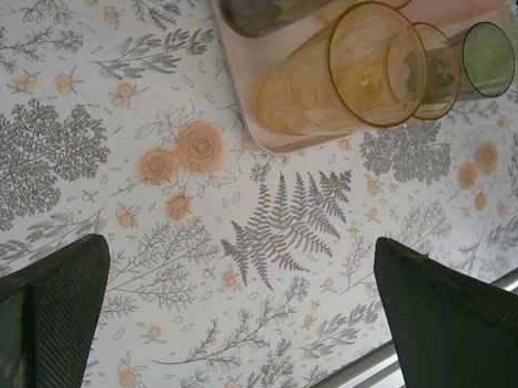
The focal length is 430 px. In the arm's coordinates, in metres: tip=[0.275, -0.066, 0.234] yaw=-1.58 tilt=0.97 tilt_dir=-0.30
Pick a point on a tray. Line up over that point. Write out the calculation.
Tray: pixel (268, 136)
Spot straight below the gripper: (138, 223)
Offset right in the picture: about 0.117 m
Offset up in the picture: about 0.079 m
Picture right, in the arm's axes = (cos(yaw), sin(yaw)) = (cos(-1.58), sin(-1.58)) = (-0.009, -1.000)
Picture up, in the arm's axes = (-sin(yaw), cos(yaw)) = (1.000, -0.009)
Move = offset right * picture right + offset up * picture up = 0.117 * (-0.009, -1.000) + 0.079 * (1.000, -0.009) = (0.078, -0.118) m
Goal = tip + move = (0.275, -0.066) + (0.078, -0.118) = (0.353, -0.184) m
Length of the move = sqrt(0.078^2 + (-0.118)^2) = 0.141 m
Lined up already (within 0.02 m)? 0.141 >= 0.02, so no
